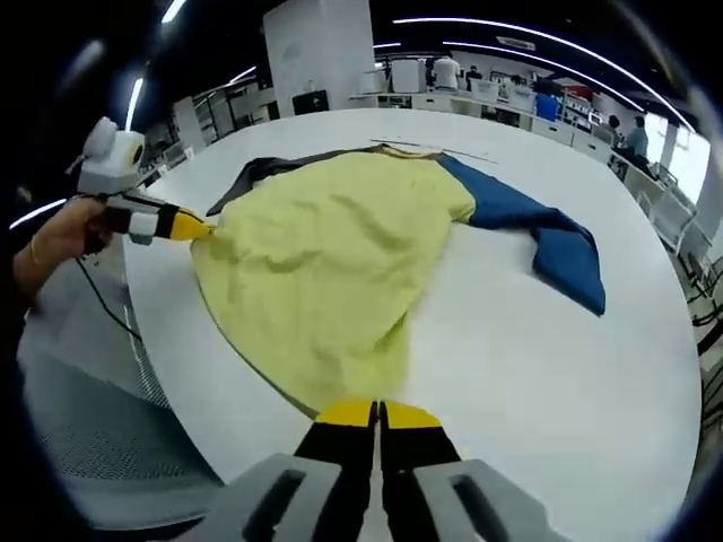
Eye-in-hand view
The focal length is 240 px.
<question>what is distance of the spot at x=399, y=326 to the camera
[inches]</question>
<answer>approximately 6.3 in</answer>
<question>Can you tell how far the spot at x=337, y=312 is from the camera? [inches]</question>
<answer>approximately 6.7 in</answer>
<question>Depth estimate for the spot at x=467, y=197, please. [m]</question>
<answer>approximately 0.258 m</answer>
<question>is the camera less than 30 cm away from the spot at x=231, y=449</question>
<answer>yes</answer>
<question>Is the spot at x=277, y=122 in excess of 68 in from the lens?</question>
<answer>no</answer>
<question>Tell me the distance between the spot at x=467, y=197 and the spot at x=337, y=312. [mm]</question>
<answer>approximately 210 mm</answer>
